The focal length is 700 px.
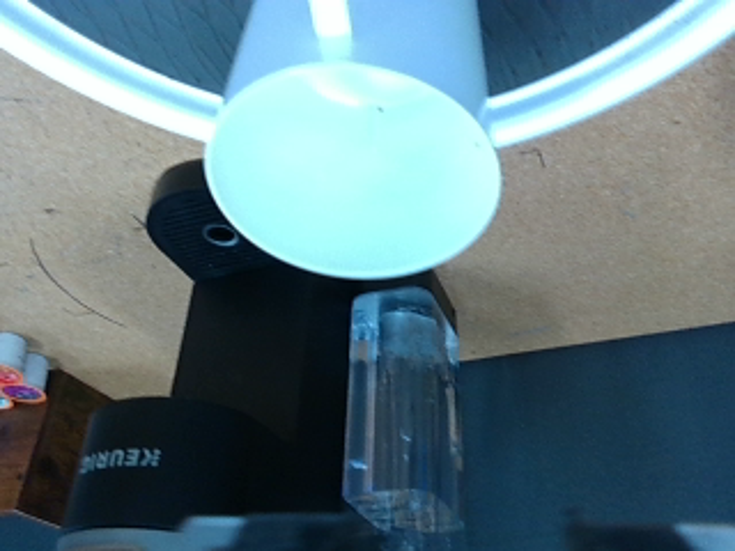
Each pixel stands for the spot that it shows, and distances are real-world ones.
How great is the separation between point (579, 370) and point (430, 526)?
27.0 cm

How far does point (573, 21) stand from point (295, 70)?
0.118 meters

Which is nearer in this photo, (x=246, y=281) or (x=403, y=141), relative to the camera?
(x=403, y=141)

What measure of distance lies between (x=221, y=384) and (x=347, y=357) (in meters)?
0.120

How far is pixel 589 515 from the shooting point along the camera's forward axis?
68.2 centimetres

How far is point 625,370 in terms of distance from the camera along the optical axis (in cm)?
73.3

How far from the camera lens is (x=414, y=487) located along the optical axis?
552mm

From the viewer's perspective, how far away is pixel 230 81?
0.166 metres

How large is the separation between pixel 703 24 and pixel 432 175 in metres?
0.094

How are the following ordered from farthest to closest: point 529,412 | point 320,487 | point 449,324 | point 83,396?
point 83,396, point 529,412, point 449,324, point 320,487

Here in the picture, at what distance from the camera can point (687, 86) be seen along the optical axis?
1.539 ft

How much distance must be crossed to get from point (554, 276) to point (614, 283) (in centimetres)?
5.8

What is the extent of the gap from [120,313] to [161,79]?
0.540 m

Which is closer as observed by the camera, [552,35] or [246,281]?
[552,35]

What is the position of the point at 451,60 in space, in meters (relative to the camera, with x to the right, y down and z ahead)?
(0.016, -0.048, 0.159)

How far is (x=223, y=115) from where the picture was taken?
6.25 inches

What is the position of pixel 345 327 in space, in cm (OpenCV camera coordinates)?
(-3.0, 4.8, 63.1)

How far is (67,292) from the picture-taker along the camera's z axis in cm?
71.0

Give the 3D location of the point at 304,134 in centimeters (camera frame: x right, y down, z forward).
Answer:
(-2.3, -4.3, 21.7)

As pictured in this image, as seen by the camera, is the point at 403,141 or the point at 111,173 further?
the point at 111,173

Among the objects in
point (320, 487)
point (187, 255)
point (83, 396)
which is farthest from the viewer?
point (83, 396)

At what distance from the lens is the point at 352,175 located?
0.729ft

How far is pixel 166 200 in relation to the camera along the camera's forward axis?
539 mm
